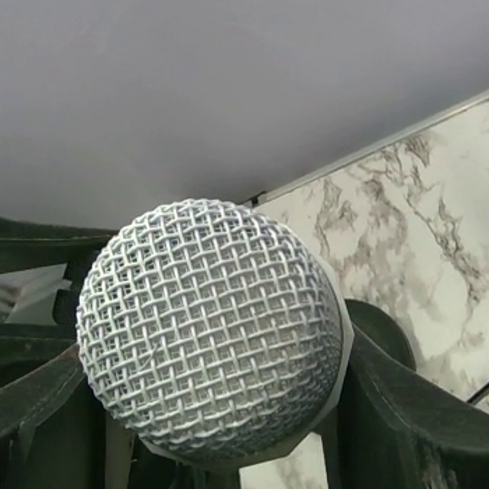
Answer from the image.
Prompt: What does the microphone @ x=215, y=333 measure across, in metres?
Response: Roughly 0.049 metres.

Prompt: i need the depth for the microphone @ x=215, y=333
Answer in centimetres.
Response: The camera is 9.3 centimetres from the microphone @ x=215, y=333.

